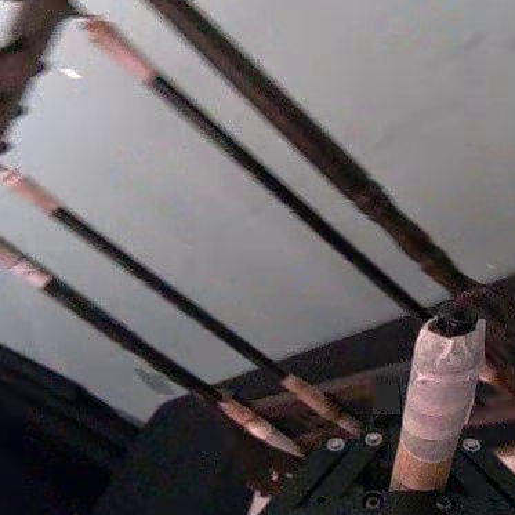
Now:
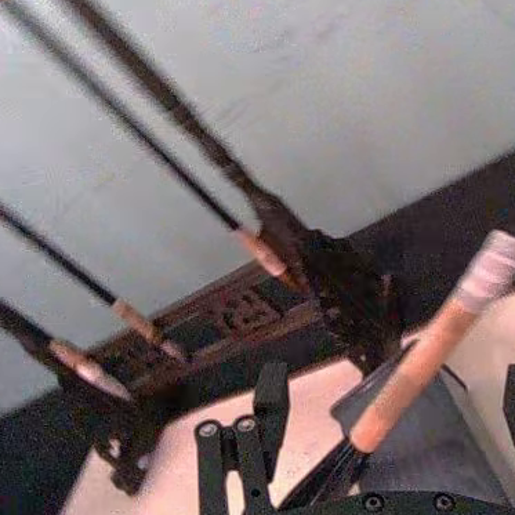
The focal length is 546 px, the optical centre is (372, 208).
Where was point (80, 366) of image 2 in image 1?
[250, 425]
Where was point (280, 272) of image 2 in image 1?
[491, 377]
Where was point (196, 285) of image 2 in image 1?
[357, 305]
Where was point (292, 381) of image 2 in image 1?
hidden
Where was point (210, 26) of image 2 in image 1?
[379, 37]
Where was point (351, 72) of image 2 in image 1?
out of view
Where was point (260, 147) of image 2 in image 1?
[434, 169]
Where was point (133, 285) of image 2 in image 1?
[292, 301]
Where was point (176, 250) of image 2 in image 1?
[336, 271]
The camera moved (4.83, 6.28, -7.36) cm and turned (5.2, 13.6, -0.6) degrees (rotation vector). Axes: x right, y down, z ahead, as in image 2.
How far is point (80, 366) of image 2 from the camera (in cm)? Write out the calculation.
Match in image 1: (250, 425)
Lens distortion: small
With the camera's turn undone = (250, 425) rotated by (-5.2, -13.6, 0.6) degrees = (91, 506)
Parallax in y = 506 - 366 = 140 px
Pixels from centre = 506 - 208 = 298 px
Depth = (focal length · move down - pixels from centre · move ahead) / parallax = (546 · 6.28 - 298 · (-7.36)) / 140 = (3428.88 - (-2193.28)) / 140 = 5622.16 / 140 = 40.2 cm
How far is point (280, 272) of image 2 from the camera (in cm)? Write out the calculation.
Match in image 1: (491, 377)
Lens distortion: small
With the camera's turn undone = (491, 377) rotated by (-5.2, -13.6, 0.6) degrees = (359, 429)
Parallax in y = 429 - 272 = 157 px
Pixels from centre = 429 - 208 = 221 px
Depth = (focal length · move down - pixels from centre · move ahead) / parallax = (546 · 6.28 - 221 · (-7.36)) / 157 = (3428.88 - (-1626.56)) / 157 = 5055.44 / 157 = 32.2 cm
